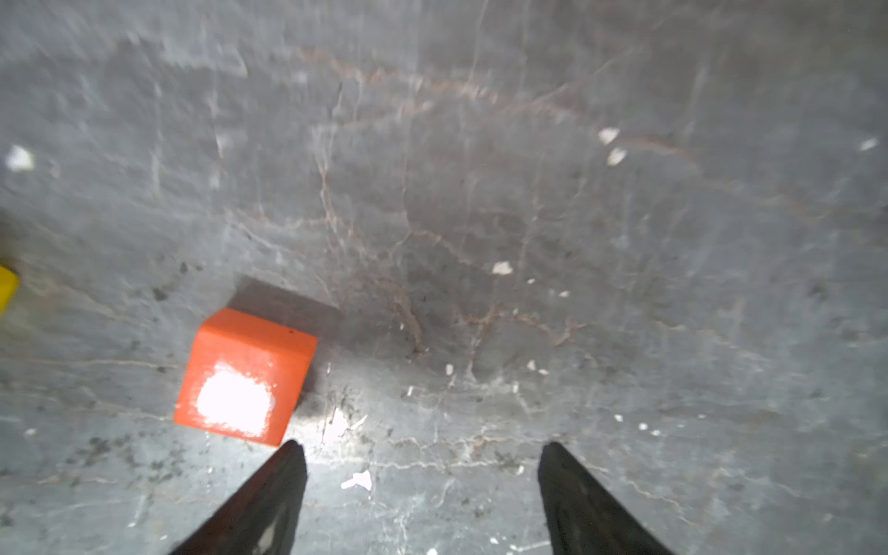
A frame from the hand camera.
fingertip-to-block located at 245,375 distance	5.7 centimetres.
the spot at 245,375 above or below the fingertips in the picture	Above.
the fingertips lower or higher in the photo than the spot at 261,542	Higher.
